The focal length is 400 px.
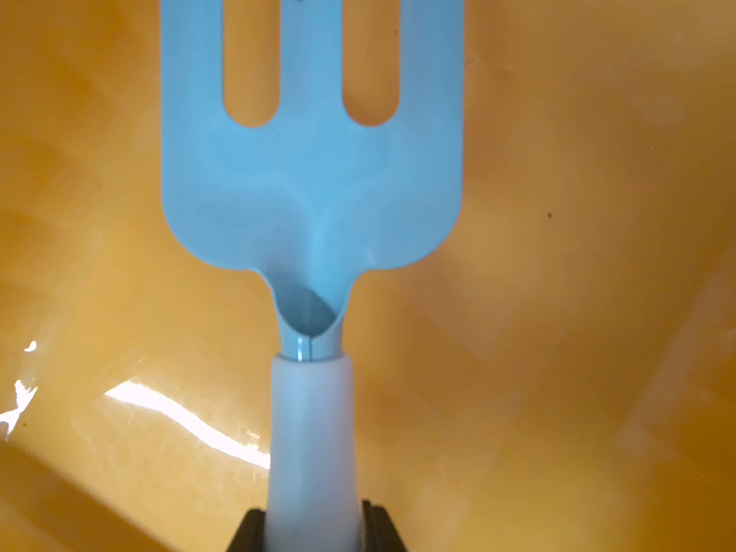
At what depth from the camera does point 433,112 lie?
9.5cm

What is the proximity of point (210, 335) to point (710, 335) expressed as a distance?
0.562 feet

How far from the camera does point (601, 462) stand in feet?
0.491

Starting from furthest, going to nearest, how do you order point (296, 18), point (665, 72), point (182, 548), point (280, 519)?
point (665, 72), point (182, 548), point (296, 18), point (280, 519)

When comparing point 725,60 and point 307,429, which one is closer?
point 307,429

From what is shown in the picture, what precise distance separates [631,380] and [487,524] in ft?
0.230

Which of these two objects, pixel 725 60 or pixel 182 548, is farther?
pixel 725 60

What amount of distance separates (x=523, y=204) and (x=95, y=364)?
161 millimetres

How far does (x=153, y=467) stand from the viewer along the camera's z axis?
0.132 meters

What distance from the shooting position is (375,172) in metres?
0.091

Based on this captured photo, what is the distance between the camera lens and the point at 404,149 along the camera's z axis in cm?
9.3

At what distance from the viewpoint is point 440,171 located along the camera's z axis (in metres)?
0.094

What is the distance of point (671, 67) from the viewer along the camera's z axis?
15.5cm

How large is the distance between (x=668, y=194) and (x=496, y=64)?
0.240 feet

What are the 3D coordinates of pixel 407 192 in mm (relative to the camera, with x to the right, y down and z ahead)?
(8, -17, 92)

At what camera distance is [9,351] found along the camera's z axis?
0.125 metres

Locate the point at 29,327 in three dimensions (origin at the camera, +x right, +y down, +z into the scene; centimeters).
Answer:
(-12.1, 1.7, 12.7)
